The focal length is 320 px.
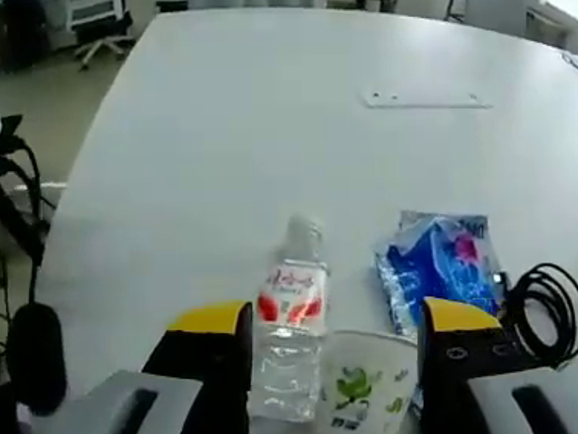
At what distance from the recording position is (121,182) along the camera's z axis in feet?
1.16

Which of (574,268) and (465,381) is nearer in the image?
(465,381)

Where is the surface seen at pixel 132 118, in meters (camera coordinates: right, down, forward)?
(-0.243, -0.138, 0.434)

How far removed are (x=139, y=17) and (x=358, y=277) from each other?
354.9 cm

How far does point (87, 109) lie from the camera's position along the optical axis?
1756 millimetres

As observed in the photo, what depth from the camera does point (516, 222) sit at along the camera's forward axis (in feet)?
1.11

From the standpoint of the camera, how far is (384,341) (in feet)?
0.63

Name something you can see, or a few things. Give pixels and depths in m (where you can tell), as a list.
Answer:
- large white table (340, 135): 0.431 m
- flat plate (425, 101): 0.510 m
- blue snack packet (441, 268): 0.254 m
- clear water bottle (292, 323)
- coiled black cable (548, 310)
- white paper cup (364, 390): 0.176 m

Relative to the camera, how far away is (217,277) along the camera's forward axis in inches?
11.37

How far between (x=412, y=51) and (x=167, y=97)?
0.59 m

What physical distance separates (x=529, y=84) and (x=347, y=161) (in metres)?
0.69

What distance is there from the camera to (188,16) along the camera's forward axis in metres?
0.77

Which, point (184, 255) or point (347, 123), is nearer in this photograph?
point (184, 255)

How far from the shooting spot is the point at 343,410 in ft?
0.57

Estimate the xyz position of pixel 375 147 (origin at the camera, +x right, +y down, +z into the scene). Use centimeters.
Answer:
(11.6, -9.3, 41.7)

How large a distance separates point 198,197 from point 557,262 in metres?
0.44

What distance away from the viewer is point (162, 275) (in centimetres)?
28.4

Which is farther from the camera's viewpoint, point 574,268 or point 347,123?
point 347,123
